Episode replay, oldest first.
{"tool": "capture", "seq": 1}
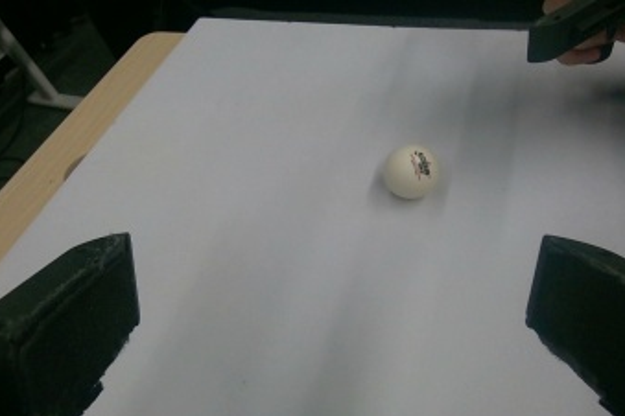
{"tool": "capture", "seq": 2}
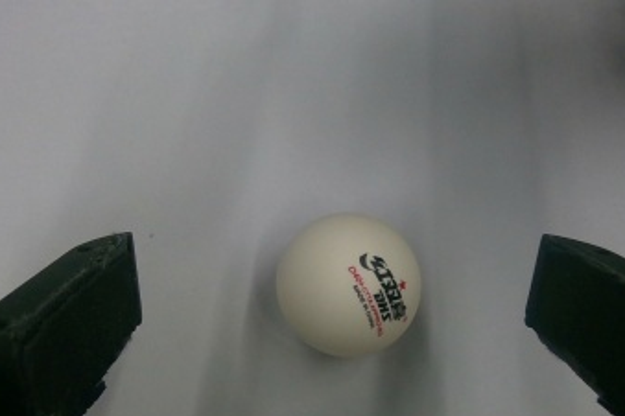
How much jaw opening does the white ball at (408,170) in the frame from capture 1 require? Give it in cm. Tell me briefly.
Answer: Best guess: 3.8 cm.
